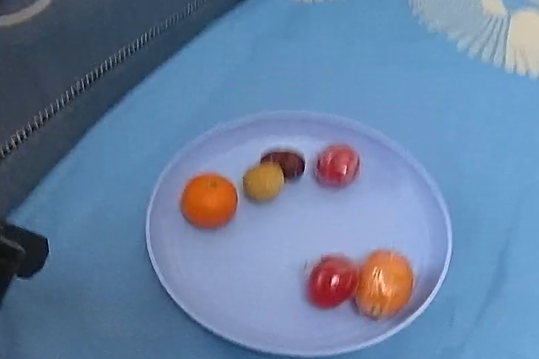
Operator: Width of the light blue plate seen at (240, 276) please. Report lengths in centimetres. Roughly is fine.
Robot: 20 centimetres or so.
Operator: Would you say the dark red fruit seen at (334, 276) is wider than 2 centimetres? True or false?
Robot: True
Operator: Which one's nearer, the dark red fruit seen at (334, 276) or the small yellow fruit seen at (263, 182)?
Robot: the dark red fruit
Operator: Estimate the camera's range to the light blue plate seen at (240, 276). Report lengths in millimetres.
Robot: Maybe 328 millimetres.
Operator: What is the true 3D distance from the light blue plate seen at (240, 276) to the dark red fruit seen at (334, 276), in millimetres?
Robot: Approximately 63 millimetres.
